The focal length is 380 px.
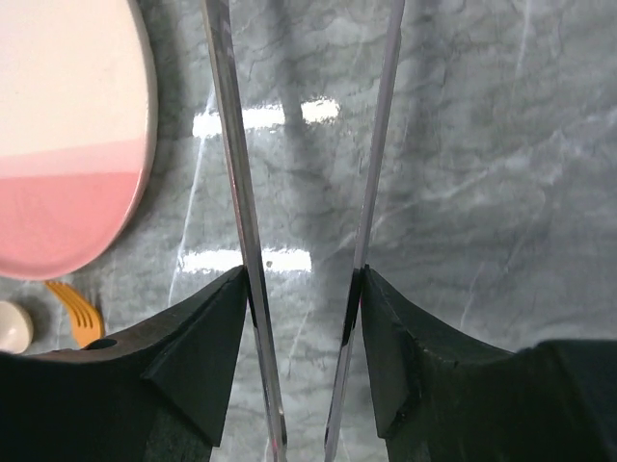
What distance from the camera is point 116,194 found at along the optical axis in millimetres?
194

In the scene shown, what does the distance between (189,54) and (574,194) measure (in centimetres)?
17.5

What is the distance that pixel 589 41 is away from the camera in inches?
5.24

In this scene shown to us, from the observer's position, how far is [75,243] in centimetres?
21.0

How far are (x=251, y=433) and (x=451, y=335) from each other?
18.1 cm

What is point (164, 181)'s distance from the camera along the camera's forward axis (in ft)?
0.639

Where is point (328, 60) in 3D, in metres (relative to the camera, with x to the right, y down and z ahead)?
(0.005, -0.071, 0.159)

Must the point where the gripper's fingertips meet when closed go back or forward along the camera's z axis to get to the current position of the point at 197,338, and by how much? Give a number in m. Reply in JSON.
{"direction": "back", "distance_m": 0.060}

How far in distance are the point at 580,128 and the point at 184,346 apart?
153 mm

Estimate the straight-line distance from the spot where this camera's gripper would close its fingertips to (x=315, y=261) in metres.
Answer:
0.033

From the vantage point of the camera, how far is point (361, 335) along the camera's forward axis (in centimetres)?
18.4

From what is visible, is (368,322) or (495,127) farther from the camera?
(495,127)

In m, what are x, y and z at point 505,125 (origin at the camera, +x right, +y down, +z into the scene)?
(0.074, -0.040, 0.146)

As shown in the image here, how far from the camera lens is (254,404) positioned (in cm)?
21.3

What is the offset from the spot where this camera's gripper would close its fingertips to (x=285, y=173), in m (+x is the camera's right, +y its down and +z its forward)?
(-0.009, -0.044, 0.027)

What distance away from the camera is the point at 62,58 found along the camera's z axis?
185 millimetres

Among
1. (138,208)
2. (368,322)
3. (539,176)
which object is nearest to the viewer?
(368,322)

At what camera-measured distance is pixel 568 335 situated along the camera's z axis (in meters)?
0.158

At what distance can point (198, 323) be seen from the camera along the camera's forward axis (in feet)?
0.298

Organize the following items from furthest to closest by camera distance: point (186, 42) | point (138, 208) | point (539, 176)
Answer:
point (138, 208), point (186, 42), point (539, 176)

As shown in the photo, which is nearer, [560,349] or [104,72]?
[560,349]

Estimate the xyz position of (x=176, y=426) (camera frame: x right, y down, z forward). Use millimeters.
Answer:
(-29, 41, 78)

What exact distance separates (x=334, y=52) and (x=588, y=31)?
0.302 feet

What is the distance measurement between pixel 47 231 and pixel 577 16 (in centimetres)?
27.1

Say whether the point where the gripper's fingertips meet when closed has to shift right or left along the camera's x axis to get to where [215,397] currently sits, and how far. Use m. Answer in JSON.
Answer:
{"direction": "left", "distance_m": 0.023}

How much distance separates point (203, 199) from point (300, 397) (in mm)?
117

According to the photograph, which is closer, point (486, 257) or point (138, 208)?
point (486, 257)
